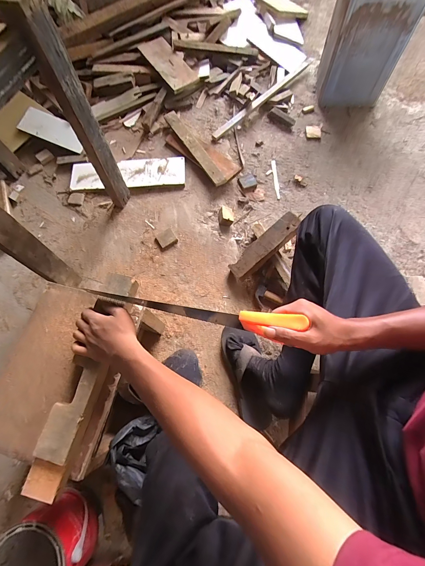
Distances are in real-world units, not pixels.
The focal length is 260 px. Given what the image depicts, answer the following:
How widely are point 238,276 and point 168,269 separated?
0.721 feet

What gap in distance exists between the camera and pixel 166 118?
3.292ft

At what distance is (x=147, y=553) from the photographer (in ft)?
1.24

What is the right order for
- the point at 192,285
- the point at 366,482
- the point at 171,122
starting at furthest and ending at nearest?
the point at 171,122 → the point at 192,285 → the point at 366,482

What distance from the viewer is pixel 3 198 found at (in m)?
0.90

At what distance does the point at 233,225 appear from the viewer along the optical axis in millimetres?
891

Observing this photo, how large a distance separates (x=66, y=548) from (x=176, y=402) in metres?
0.42

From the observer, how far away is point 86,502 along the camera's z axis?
1.972 ft

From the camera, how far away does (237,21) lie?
1.15 meters

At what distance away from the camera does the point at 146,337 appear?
0.73 metres

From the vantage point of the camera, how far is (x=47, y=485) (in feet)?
1.39

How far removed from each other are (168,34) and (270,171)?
79.0cm

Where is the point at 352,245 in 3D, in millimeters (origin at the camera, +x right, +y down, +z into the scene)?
(293, -78, 544)

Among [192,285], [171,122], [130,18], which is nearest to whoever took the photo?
[192,285]

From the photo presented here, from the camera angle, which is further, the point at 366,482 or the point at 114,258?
the point at 114,258

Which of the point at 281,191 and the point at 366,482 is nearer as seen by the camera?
the point at 366,482

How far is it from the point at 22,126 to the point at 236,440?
125.1cm

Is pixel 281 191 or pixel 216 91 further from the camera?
pixel 216 91

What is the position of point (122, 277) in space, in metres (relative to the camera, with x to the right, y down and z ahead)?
(-0.180, -0.011, 0.524)

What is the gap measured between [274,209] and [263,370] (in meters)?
0.56

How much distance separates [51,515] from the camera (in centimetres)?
50.1

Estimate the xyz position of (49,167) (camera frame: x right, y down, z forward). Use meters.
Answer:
(-0.601, -0.425, 0.960)

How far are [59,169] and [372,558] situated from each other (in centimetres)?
118.7
